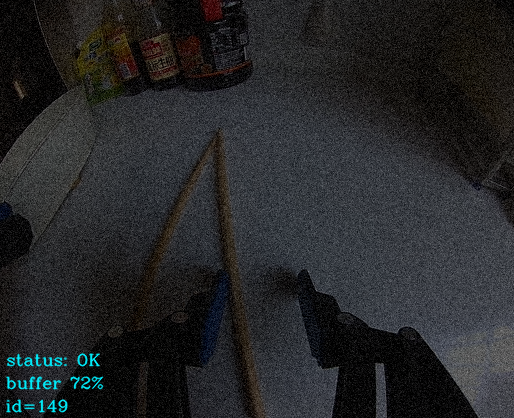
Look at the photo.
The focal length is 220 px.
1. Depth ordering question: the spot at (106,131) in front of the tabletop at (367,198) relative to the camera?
Nope
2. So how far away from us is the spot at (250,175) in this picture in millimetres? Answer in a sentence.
Its depth is about 172 mm.
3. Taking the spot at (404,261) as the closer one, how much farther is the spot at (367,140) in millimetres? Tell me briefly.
Roughly 66 mm.
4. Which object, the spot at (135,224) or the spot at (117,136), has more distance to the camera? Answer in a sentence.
I'd go with the spot at (117,136).
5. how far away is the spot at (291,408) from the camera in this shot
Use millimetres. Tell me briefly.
82 mm or so.
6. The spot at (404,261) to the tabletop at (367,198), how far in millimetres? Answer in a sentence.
I get 55 mm.
